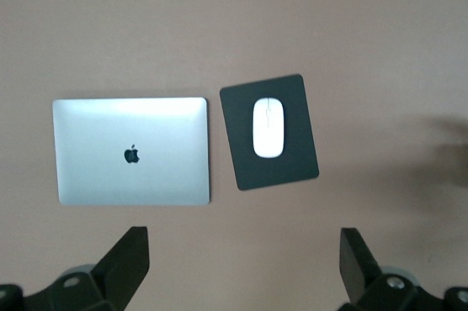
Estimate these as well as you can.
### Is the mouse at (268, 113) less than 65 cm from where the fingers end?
yes

